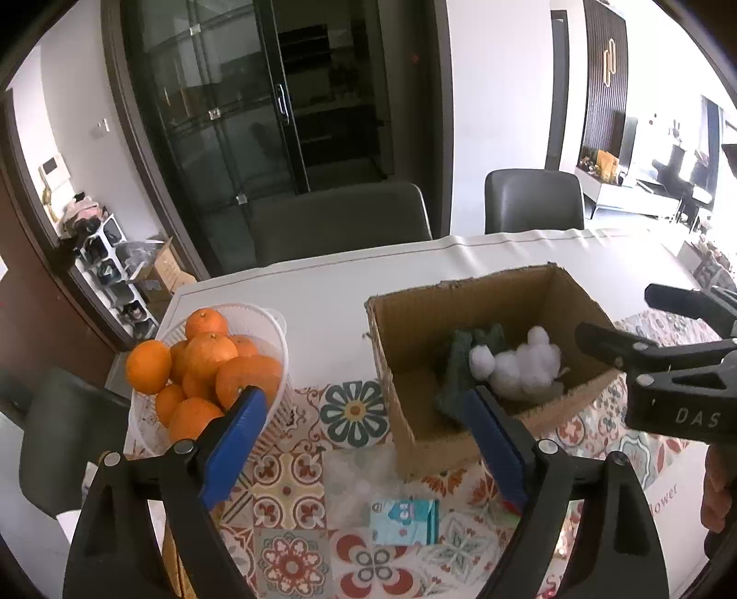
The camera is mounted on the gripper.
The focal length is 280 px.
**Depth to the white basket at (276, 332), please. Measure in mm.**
It's about 355mm away.

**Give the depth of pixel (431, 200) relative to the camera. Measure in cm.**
It's 153.4cm away.

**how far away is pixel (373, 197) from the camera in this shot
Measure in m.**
It's about 0.536m away.

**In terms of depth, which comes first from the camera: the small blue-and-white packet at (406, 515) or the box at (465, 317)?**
It looks like the small blue-and-white packet is nearer.

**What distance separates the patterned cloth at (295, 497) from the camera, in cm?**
The depth is 27.6cm.

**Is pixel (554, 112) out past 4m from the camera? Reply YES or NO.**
NO.

